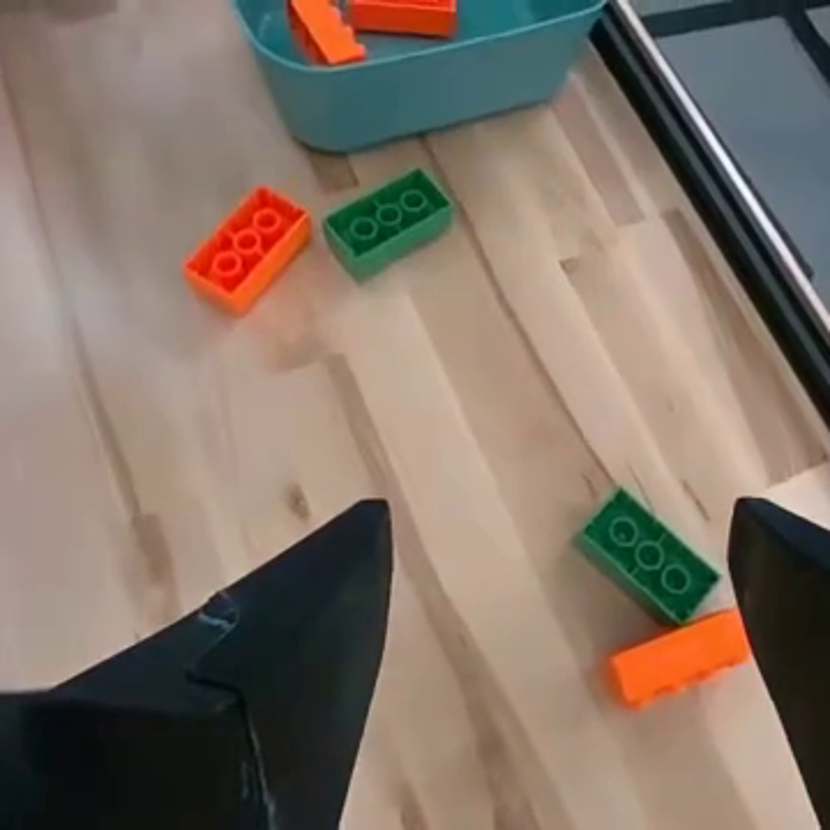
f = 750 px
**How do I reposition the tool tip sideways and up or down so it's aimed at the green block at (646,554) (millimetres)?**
Approximately 54 mm right and 134 mm down.

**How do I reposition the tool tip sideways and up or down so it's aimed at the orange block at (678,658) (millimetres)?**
Move 63 mm right and 159 mm down to align with the orange block at (678,658).

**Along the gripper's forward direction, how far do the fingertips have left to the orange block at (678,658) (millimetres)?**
Still 170 mm.

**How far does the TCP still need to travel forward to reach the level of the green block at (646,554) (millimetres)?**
213 mm or so.

